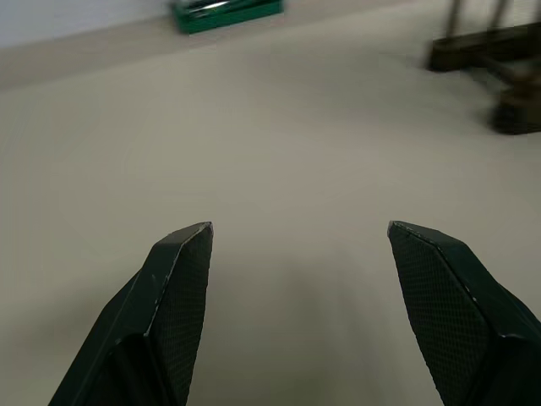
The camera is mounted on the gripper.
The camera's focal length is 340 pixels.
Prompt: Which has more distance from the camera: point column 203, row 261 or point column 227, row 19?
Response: Point column 227, row 19

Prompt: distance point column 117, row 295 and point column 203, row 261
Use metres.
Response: 0.029 meters

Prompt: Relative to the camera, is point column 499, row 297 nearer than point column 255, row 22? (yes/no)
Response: Yes

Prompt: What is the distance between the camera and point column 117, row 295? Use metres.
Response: 0.065 meters

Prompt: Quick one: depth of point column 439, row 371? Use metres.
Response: 0.073 meters

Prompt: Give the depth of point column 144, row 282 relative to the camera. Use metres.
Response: 0.066 meters

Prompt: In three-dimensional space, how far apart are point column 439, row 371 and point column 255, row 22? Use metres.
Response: 0.499 meters

